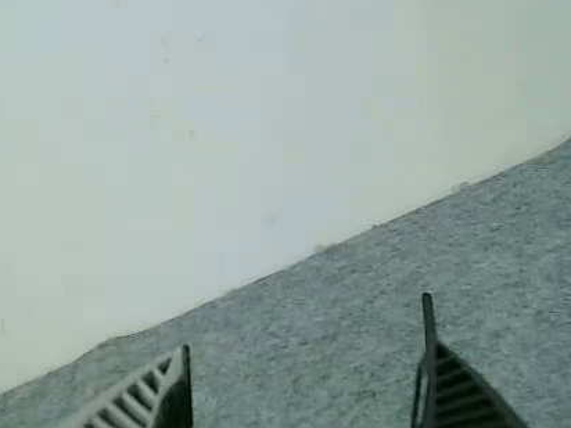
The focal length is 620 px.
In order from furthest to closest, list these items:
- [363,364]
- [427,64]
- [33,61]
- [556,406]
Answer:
1. [427,64]
2. [33,61]
3. [363,364]
4. [556,406]

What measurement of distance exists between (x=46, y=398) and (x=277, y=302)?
0.188 metres

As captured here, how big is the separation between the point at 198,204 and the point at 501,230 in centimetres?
21.5

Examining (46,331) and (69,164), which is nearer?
(69,164)

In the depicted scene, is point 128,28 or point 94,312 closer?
point 128,28

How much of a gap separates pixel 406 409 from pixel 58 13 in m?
0.322

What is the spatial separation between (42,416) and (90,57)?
25.4 centimetres

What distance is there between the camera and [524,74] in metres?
0.489

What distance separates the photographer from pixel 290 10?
43.8 centimetres

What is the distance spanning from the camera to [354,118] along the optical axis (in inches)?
18.62

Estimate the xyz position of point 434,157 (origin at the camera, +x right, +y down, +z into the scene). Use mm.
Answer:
(115, -44, 495)

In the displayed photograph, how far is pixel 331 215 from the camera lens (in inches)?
19.45

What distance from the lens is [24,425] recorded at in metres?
0.431

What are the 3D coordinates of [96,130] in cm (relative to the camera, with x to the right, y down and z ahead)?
(-13.2, -5.8, 43.6)

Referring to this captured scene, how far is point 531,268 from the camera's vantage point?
1.248 feet

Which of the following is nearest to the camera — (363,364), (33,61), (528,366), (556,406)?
(556,406)

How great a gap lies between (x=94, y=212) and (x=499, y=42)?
0.323m

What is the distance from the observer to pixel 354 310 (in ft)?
1.340

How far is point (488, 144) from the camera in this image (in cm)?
50.1

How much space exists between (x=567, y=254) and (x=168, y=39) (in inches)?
11.35

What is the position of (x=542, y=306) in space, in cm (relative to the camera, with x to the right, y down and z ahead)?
(14.1, 5.1, 34.7)

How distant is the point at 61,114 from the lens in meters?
0.427
